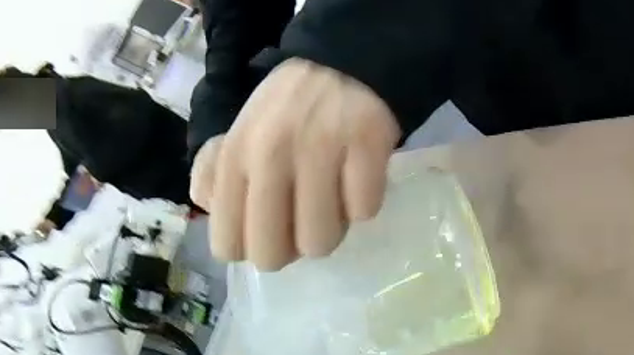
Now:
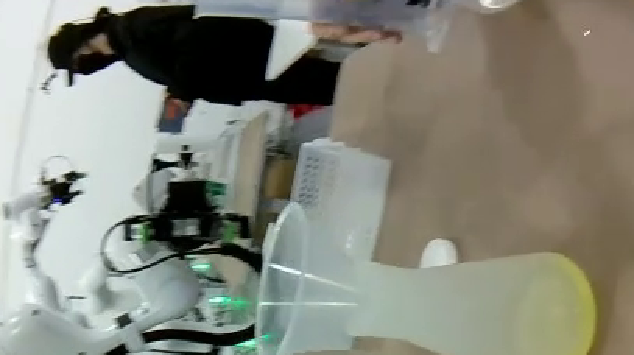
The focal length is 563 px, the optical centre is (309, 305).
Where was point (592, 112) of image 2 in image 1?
[564, 266]
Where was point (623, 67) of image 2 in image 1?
[598, 233]
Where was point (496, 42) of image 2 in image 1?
[473, 192]
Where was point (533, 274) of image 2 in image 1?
out of view
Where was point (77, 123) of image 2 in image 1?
out of view
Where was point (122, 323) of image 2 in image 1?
out of view
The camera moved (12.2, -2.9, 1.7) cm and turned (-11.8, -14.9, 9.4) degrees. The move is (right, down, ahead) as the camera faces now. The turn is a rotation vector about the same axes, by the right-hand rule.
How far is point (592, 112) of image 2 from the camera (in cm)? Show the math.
In image 1: (564, 266)
Lens distortion: too large to triangulate
Estimated depth ≈ 37.6 cm
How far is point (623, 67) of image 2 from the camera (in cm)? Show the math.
In image 1: (598, 233)
Lens distortion: too large to triangulate
Estimated depth ≈ 34.3 cm
